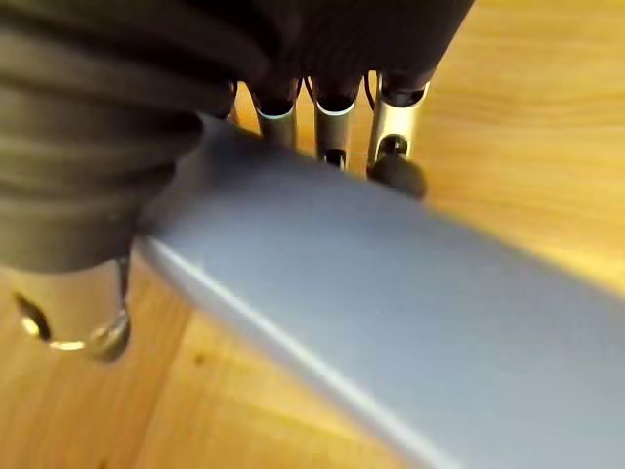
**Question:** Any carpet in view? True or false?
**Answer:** False

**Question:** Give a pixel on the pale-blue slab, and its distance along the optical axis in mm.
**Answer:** (x=391, y=292), 61 millimeters

